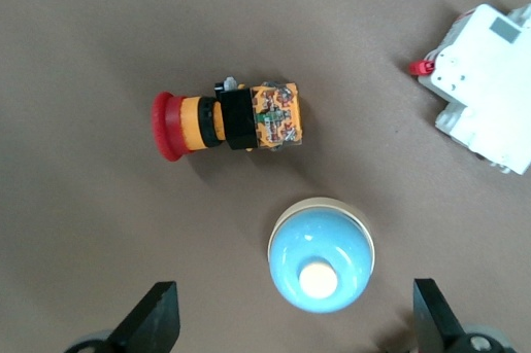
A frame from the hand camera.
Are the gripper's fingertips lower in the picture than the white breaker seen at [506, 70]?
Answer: Yes
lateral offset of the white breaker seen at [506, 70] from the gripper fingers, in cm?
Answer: Right by 10.0 cm
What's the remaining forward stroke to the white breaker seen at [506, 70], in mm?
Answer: About 37 mm
